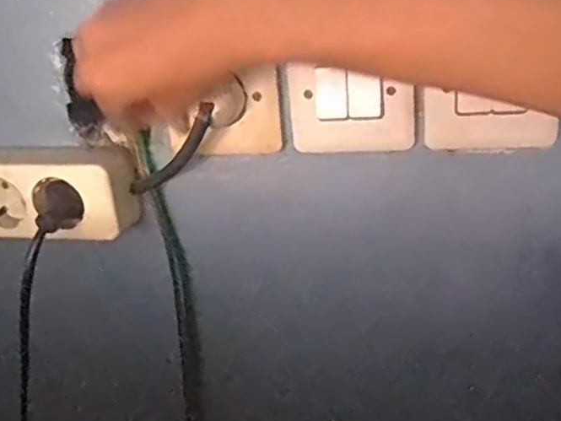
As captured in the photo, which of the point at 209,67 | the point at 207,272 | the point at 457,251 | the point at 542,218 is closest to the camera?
the point at 209,67

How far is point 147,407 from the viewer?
1.638 feet

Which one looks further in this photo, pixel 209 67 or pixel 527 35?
pixel 209 67

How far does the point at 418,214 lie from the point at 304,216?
0.273 feet

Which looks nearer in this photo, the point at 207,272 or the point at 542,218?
the point at 542,218

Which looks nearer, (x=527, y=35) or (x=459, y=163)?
(x=527, y=35)

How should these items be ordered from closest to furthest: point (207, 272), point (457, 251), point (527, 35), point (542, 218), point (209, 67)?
1. point (527, 35)
2. point (209, 67)
3. point (542, 218)
4. point (457, 251)
5. point (207, 272)

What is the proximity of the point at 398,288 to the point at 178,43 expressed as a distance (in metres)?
0.242

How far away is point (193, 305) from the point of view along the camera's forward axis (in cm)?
48.4

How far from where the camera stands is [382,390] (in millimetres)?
469

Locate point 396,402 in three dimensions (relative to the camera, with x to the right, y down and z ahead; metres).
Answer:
(0.088, 0.145, 0.466)

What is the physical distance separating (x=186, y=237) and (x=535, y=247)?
246mm

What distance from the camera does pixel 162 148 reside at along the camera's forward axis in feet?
1.471

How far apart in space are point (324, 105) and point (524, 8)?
6.22 inches

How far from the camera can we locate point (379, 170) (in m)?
0.433

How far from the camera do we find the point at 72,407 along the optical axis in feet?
1.630

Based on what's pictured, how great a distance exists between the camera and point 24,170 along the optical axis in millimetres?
433

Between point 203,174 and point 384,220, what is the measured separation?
134 millimetres

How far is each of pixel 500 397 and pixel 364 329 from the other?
0.107 metres

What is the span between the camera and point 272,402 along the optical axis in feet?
1.599

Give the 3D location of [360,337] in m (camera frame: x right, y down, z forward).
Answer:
(0.061, 0.097, 0.472)

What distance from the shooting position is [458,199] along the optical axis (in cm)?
41.9

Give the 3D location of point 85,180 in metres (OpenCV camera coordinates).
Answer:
(-0.129, -0.020, 0.421)
